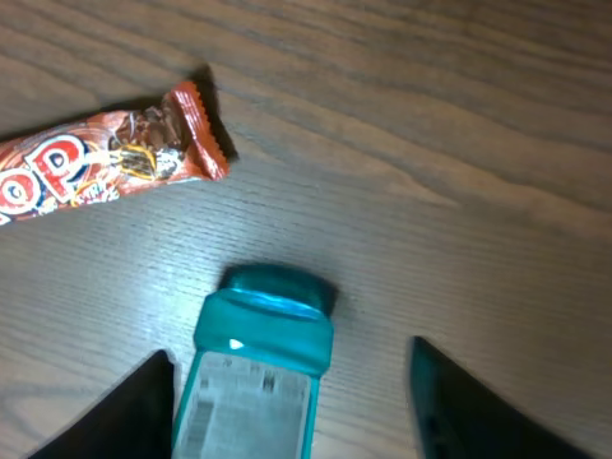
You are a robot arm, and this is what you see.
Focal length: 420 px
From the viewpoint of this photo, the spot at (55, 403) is 282 mm away.
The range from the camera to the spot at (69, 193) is 216 mm.
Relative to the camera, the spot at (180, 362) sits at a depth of 269 mm.
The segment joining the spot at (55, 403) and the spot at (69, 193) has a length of 166 mm.
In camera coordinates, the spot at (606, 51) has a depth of 210 mm.
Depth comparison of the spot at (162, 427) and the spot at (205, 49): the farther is the spot at (205, 49).
